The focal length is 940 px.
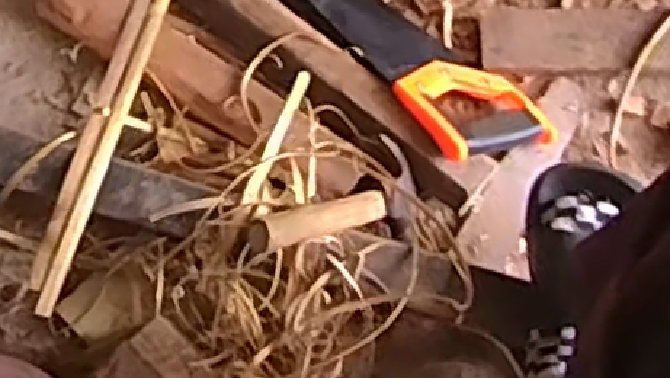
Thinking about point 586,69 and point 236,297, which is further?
point 586,69

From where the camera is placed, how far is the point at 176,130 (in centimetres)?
91.3

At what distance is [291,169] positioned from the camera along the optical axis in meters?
0.88

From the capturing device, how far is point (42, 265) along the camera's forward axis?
832mm

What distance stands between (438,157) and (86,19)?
37.6 centimetres

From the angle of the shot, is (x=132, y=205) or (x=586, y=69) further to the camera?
(x=586, y=69)

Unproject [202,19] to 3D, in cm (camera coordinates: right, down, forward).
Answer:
(-13.6, -17.4, 95.1)

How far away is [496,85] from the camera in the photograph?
0.95 meters

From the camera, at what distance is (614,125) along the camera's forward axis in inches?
38.00

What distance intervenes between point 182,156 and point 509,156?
32.4 centimetres

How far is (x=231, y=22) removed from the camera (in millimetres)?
937

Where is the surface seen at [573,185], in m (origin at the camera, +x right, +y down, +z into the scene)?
(0.210, -0.004, 0.843)

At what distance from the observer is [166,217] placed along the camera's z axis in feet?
2.77

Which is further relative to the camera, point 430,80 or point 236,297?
point 430,80

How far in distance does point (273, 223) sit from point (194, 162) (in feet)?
0.58

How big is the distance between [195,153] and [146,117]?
6.0 centimetres

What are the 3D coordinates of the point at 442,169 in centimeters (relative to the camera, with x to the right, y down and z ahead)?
(10.2, -1.9, 90.0)

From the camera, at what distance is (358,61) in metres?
0.92

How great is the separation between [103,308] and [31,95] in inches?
9.33

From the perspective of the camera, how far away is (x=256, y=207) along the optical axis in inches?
32.84

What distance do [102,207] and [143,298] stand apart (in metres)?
0.09
